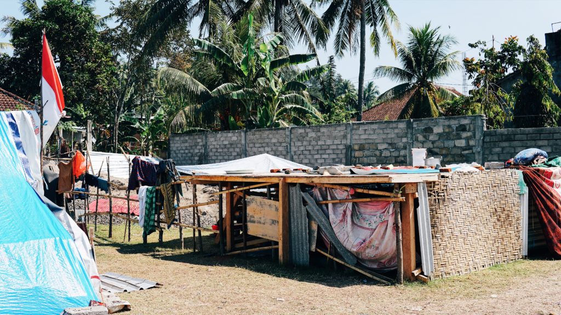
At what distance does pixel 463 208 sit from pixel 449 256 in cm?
84

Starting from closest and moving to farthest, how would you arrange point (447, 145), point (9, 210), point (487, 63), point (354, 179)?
1. point (9, 210)
2. point (354, 179)
3. point (447, 145)
4. point (487, 63)

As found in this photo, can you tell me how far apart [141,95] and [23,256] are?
28.5 meters

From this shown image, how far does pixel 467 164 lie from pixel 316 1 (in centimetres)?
1629

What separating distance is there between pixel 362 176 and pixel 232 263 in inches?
131

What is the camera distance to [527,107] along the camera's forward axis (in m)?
17.8

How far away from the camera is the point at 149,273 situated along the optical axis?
842 cm

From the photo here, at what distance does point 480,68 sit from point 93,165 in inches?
632

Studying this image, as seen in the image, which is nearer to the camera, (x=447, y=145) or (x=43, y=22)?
(x=447, y=145)

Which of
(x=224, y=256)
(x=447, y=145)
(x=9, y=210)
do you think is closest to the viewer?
(x=9, y=210)

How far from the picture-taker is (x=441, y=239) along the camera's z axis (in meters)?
7.51

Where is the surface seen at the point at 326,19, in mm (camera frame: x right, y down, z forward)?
(2239, -6689, 23641)

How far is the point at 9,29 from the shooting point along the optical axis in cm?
2680

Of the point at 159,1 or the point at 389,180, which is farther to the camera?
the point at 159,1

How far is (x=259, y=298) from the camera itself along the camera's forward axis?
6.71m

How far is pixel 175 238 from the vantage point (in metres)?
12.2

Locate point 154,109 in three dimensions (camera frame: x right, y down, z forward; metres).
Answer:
(-8.72, -3.31, 33.75)

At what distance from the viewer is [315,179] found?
8109mm

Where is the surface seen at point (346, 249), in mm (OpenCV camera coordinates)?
(1091, 1516, 8078)

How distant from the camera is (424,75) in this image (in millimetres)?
24656

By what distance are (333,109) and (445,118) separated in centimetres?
1266

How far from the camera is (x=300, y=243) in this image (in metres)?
8.59

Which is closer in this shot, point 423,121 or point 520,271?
point 520,271
